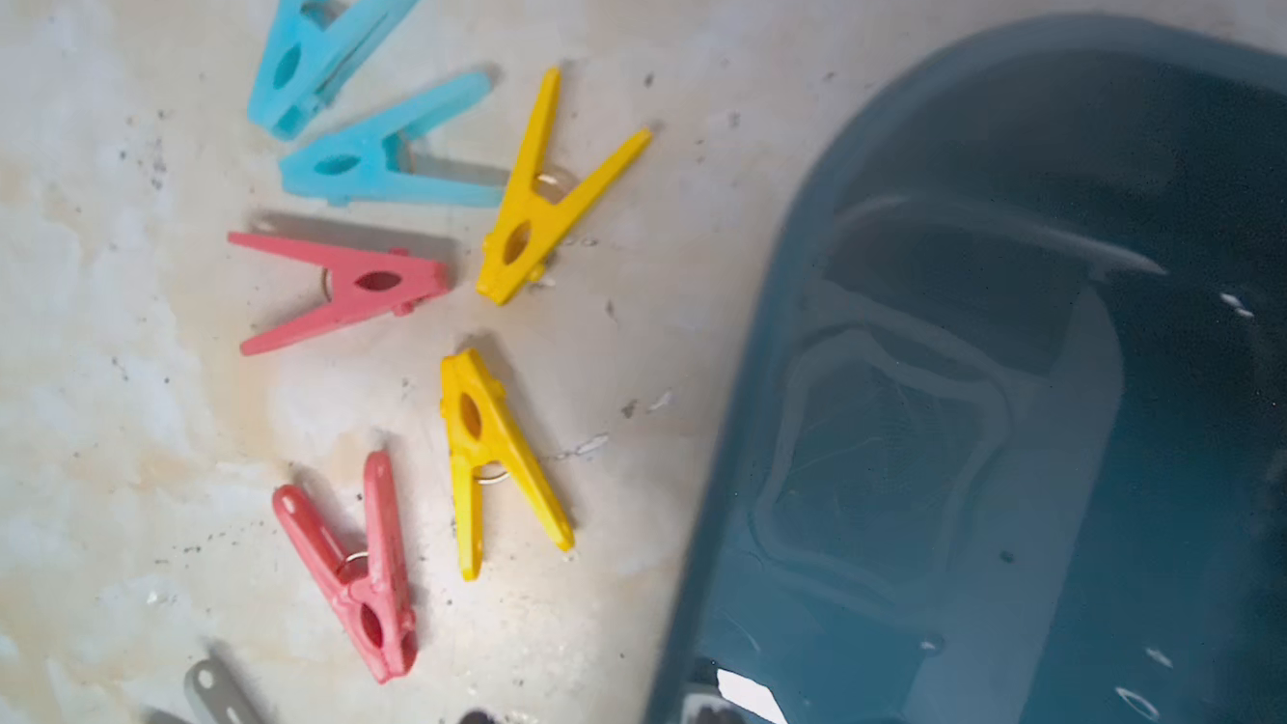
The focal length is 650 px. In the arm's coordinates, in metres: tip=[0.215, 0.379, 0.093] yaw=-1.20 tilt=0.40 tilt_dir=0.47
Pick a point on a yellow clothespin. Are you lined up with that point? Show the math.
Yellow clothespin: at (531, 223)
Spot straight below the gripper: (623, 521)
Error right in the picture ≈ -0.024 m
Error up in the picture ≈ 0.073 m
Picture right, in the arm's axes = (cos(yaw), sin(yaw)) = (cos(-1.20), sin(-1.20)) = (0.362, -0.932)
Picture up, in the arm's axes = (-sin(yaw), cos(yaw)) = (0.932, 0.362)
Move = error right × picture right + error up × picture up = -0.024 × (0.362, -0.932) + 0.073 × (0.932, 0.362) = (0.059, 0.049) m
Goal = tip + move = (0.215, 0.379) + (0.059, 0.049) = (0.274, 0.428) m
Distance to move = √(0.059² + 0.049²) = 0.077 m
Lined up (within 0.02 m)? 0.077 ≥ 0.02, so no
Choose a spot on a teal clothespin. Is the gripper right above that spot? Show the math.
Teal clothespin: at (318, 45)
Spot straight below the gripper: (623, 521)
Error right in the picture ≈ -0.076 m
Error up in the picture ≈ 0.113 m
Picture right, in the arm's axes = (cos(yaw), sin(yaw)) = (cos(-1.20), sin(-1.20)) = (0.362, -0.932)
Picture up, in the arm's axes = (-sin(yaw), cos(yaw)) = (0.932, 0.362)
Move = error right × picture right + error up × picture up = -0.076 × (0.362, -0.932) + 0.113 × (0.932, 0.362) = (0.078, 0.112) m
Goal = tip + move = (0.215, 0.379) + (0.078, 0.112) = (0.293, 0.491) m
Distance to move = √(0.078² + 0.112²) = 0.136 m
Lined up (within 0.02 m)? 0.136 ≥ 0.02, so no
